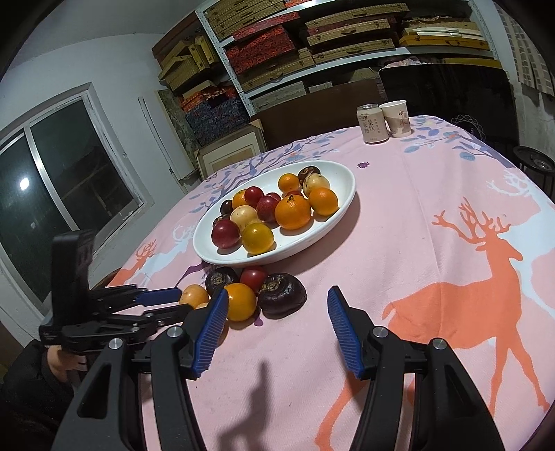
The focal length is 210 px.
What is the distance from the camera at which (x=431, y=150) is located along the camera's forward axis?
11.79 inches

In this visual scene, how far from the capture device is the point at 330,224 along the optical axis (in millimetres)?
213

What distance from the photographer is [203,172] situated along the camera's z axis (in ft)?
5.422

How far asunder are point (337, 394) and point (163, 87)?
6.984 feet

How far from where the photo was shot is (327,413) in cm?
10.1

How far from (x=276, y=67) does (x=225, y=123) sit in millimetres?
636

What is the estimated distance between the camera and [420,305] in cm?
12.7

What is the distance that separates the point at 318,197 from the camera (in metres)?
0.253

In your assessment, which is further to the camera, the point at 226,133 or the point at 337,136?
the point at 226,133

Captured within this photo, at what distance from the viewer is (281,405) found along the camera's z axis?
11.8 centimetres

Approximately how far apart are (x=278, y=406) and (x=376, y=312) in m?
0.103

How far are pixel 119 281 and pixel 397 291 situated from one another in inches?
20.30

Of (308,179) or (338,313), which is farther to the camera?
(308,179)

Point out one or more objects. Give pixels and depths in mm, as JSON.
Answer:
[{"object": "paper cup", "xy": [397, 117], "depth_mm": 380}, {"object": "drink can", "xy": [372, 125], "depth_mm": 406}, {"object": "white oval plate", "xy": [342, 180], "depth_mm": 297}]

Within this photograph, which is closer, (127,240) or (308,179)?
(308,179)

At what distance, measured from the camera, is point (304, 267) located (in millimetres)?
228

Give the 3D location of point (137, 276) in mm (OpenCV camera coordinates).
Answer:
(-296, 84, 372)

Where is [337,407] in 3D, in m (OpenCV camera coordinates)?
(0.038, 0.111, 0.102)
